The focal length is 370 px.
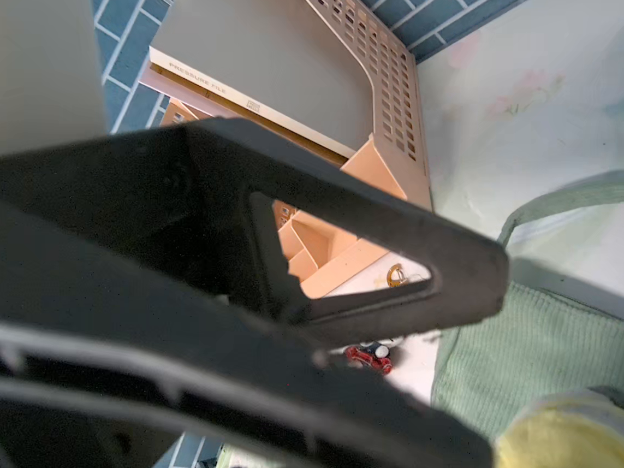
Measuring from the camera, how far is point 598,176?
0.271m

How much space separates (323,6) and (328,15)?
1.5 cm

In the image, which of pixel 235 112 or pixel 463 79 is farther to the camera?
pixel 463 79

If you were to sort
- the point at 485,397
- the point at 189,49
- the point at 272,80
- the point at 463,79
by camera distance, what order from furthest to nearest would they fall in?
1. the point at 463,79
2. the point at 272,80
3. the point at 189,49
4. the point at 485,397

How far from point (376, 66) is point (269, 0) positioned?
0.484ft

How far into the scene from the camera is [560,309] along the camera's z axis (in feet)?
0.791

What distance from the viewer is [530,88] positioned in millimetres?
366

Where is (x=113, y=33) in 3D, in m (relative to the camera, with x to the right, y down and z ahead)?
(-0.311, -0.293, 0.645)

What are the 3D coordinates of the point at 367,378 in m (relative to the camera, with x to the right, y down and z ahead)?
(0.007, 0.016, 0.042)

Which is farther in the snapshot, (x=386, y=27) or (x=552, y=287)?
(x=386, y=27)

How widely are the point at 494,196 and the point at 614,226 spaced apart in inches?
4.41

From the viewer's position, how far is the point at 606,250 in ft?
0.803

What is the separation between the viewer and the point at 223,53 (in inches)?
15.75

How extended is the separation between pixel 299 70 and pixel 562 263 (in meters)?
0.329

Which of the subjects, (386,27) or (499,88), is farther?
(386,27)

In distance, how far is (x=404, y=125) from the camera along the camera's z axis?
46.0 cm

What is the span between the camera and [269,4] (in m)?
0.472

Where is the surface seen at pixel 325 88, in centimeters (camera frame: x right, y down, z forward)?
(1.9, -15.6, 44.6)

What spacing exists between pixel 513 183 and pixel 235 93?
0.924ft

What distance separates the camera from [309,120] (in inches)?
16.19

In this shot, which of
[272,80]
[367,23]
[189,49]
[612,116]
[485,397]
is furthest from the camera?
[367,23]

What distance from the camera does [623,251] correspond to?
0.773 feet

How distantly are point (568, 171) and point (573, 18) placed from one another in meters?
0.164
